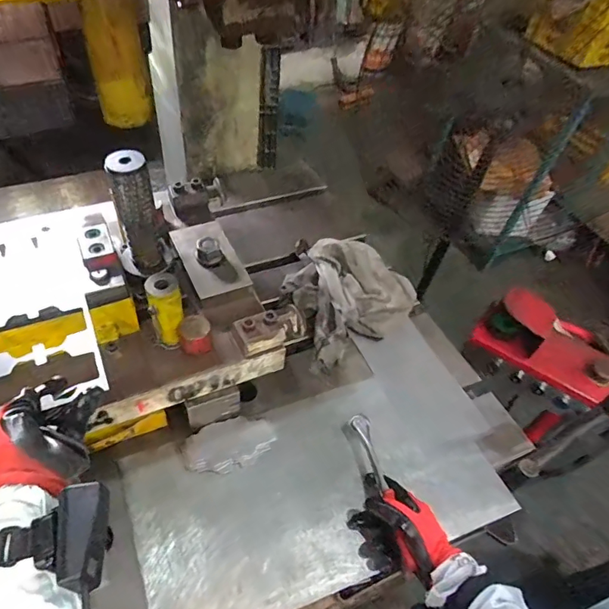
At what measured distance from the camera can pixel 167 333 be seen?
58.6 cm

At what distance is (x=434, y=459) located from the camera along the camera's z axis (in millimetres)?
676

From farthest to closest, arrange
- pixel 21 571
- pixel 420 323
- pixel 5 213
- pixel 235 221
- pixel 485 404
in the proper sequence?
1. pixel 5 213
2. pixel 235 221
3. pixel 420 323
4. pixel 485 404
5. pixel 21 571

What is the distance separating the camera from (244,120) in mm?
1025

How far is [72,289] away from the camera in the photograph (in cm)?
53.7

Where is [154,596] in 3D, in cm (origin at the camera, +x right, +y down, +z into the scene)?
(-17.9, 35.0, 51.2)

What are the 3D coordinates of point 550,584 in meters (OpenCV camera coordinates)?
(0.785, 0.905, 1.479)

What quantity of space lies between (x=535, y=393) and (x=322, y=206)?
2.343 ft

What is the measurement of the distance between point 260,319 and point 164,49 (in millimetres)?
646

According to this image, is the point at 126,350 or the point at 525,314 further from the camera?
the point at 525,314

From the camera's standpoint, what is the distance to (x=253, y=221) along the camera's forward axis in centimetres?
107.7

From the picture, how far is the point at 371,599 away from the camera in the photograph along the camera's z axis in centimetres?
124.8

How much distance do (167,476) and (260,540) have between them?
15.2 cm

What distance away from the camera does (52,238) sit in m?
0.59

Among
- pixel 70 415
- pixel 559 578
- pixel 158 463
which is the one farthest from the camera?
pixel 559 578

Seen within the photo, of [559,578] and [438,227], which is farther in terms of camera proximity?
[438,227]

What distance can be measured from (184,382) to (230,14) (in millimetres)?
396

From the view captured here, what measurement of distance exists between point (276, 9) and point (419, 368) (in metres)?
0.58

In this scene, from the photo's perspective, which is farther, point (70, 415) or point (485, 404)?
point (485, 404)

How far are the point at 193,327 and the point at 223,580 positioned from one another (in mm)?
315

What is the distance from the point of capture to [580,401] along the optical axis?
3.693 ft

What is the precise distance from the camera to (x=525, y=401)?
1.24 meters

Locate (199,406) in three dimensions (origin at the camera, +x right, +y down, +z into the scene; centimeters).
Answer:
(-14.5, 14.1, 61.3)
